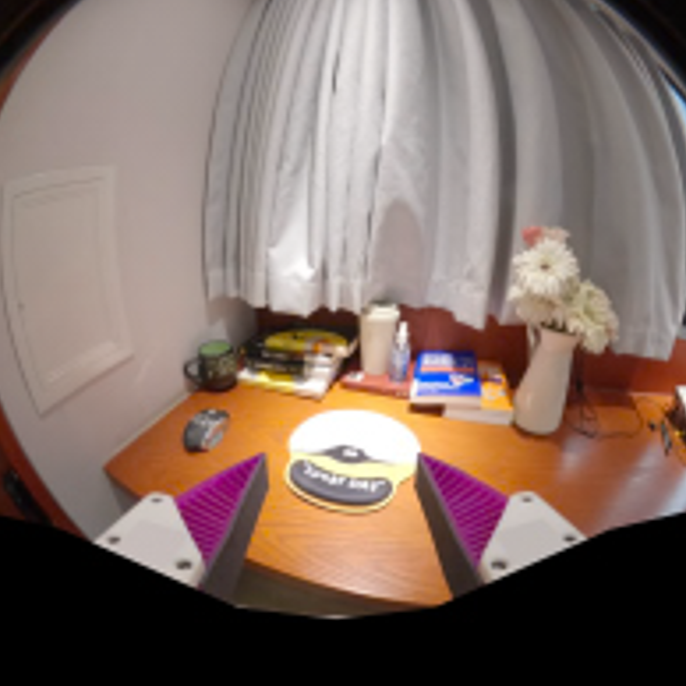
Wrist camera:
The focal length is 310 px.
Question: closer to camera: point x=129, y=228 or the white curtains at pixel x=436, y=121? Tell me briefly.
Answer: The closer one is point x=129, y=228.

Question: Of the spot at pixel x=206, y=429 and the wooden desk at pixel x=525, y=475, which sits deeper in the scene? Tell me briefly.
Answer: The spot at pixel x=206, y=429 is farther.

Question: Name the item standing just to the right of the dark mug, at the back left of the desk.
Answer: A stack of books and magazines is just to the right of the dark mug.

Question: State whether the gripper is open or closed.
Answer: The gripper is open, with its two fingers spread apart.

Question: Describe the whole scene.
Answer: A wooden desk stands against a pale wall, with light grey-white curtains hanging behind it. On it are a computer mouse, a mouse pad, a dark mug, books, a pale cup, a small clear bottle and a white vase of flowers. Two gripper fingers with purple ridged inner faces reach in from the bottom of the view.

